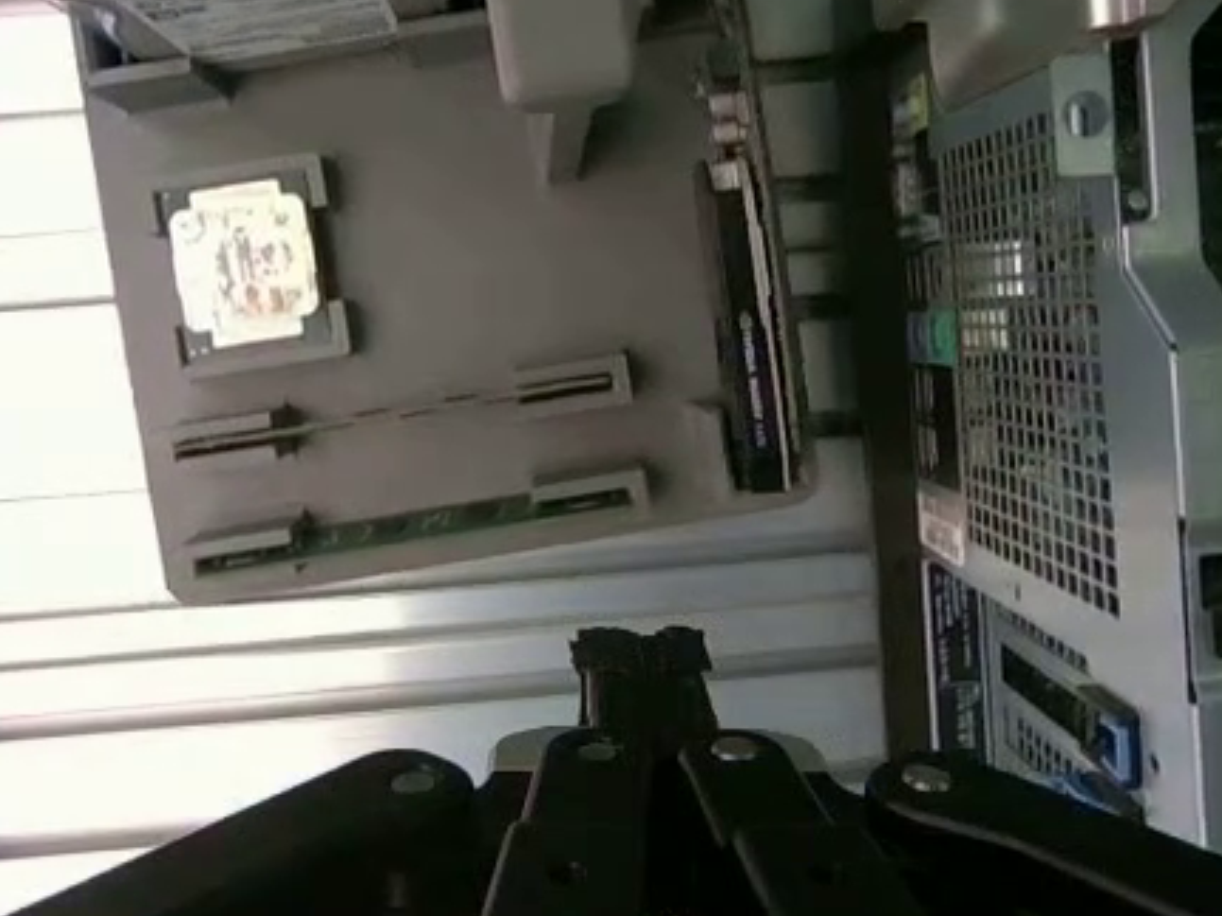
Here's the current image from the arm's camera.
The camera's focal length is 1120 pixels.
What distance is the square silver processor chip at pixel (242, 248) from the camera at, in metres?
Around 0.347 meters.
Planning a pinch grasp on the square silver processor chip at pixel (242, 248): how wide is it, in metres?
roughly 0.044 meters
